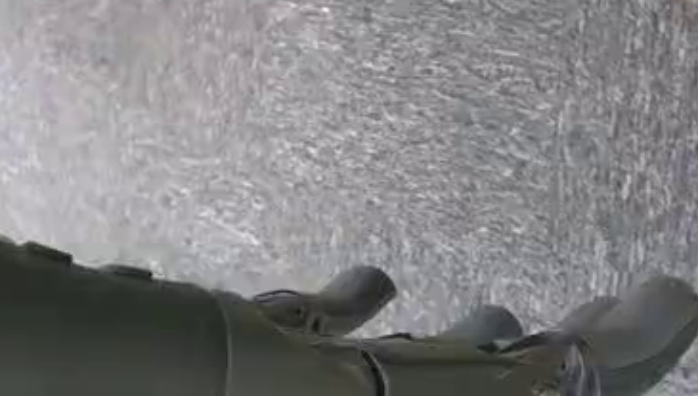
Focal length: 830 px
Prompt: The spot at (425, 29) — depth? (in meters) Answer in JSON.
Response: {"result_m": 0.84}

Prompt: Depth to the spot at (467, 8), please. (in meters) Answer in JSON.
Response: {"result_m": 0.79}

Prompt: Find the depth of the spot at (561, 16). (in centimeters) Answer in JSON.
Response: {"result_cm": 70}

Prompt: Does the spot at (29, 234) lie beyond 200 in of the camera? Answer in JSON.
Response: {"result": false}

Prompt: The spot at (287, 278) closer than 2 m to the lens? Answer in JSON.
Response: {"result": true}

